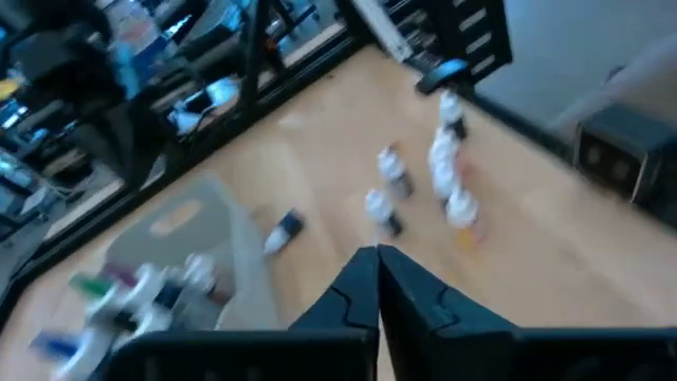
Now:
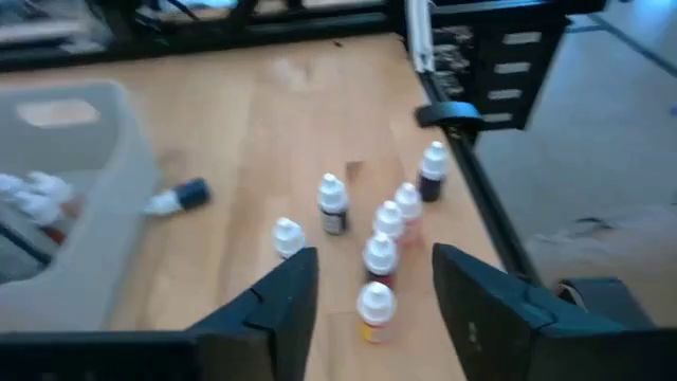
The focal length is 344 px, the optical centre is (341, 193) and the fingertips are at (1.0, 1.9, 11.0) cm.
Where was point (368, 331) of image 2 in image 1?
[468, 235]
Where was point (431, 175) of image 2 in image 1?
[452, 117]
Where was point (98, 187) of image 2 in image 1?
[237, 247]
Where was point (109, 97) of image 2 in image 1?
[207, 188]
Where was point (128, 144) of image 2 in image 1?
[235, 209]
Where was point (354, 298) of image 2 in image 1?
[444, 221]
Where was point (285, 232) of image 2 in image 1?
[374, 201]
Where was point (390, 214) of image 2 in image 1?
[438, 151]
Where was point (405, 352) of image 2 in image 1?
[502, 236]
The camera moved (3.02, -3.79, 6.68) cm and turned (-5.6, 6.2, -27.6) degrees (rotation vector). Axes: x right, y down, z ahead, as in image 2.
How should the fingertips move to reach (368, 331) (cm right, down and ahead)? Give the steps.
Same point in image 1: (468, 235)
Lens distortion: small
With the camera's turn undone = (468, 235) rotated by (5.6, -6.2, 27.6) degrees = (403, 245)
Shift in y = 245 - 331 = -86 px
Pixels from centre = 245 - 193 = 52 px
Depth = (focal length · move down - pixels from centre · move ahead) / shift = (344 · (-3.79) - 52 · 6.68) / (-86) = (-1303.76 - 347.36) / (-86) = -1651.12 / (-86) = 19.2 cm
Right of the camera = (x - centre x) · depth / focal length = (368 - 341) · 19.2 / 344 = 1.5 cm
Down from the camera = (y - centre y) · depth / focal length = (331 - 193) · 19.2 / 344 = 7.7 cm
From the fingertips = (right, down, depth) - fingertips = (1.5, 7.7, 19.2) - (1.0, 1.9, 11.0) = (0.5, 5.8, 8.2) cm
Would the fingertips close on that exact spot? no
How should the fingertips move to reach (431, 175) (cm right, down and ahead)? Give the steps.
Same point in image 1: (452, 117)
Lens distortion: small
With the camera's turn undone = (452, 117) rotated by (5.6, -6.2, 27.6) degrees = (445, 137)
Shift in y = 137 - 175 = -38 px
Pixels from centre = 137 - 193 = -56 px
Depth = (focal length · move down - pixels from centre · move ahead) / shift = (344 · (-3.79) - (-56) · 6.68) / (-38) = (-1303.76 - (-374.08)) / (-38) = -929.68 / (-38) = 24.5 cm
Right of the camera = (x - centre x) · depth / focal length = (431 - 341) · 24.5 / 344 = 6.4 cm
Down from the camera = (y - centre y) · depth / focal length = (175 - 193) · 24.5 / 344 = -1.3 cm
From the fingertips = (right, down, depth) - fingertips = (6.4, -1.3, 24.5) - (1.0, 1.9, 11.0) = (5.4, -3.2, 13.5) cm
Would the fingertips close on that exact spot? no
